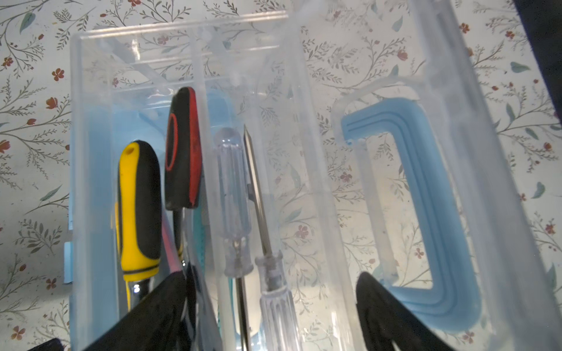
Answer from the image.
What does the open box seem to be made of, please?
Clear plastic
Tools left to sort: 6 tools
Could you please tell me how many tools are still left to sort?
There are 6 tools left to sort.
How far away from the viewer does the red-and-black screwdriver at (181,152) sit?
4.6 inches.
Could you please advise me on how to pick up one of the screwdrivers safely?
Grip it firmly by the handle and keep the metal tip pointed away from people.
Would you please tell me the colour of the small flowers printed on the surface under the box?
Reddish-orange
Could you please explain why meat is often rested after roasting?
Resting lets the juices settle back through the meat, so less is lost when it is carved.
